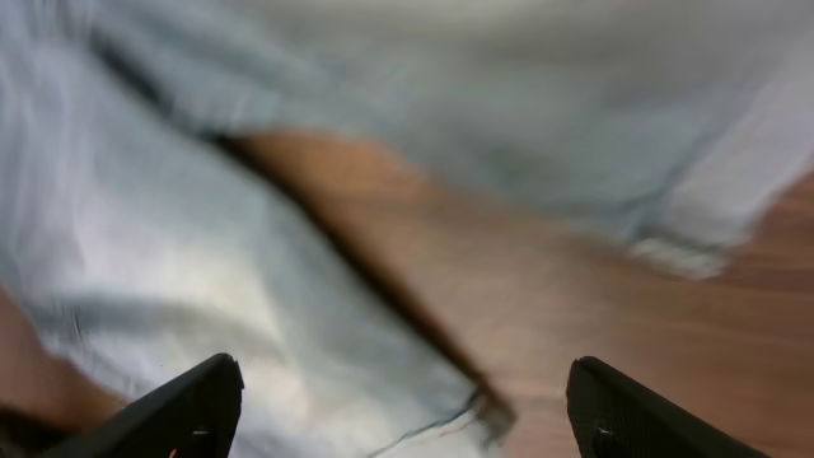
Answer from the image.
For the fingertips to be even with the denim shorts located at (255, 293), the arm must advance 14.2 cm.
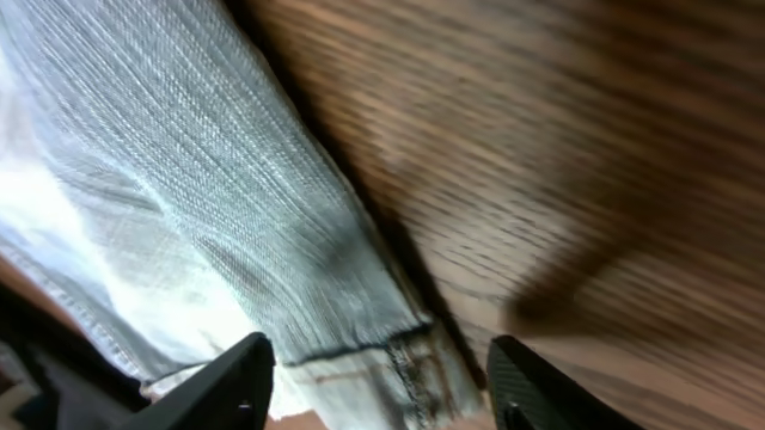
For the fingertips to be even with the stitched hem located at (357, 341), the arm must advance 1.6 cm.
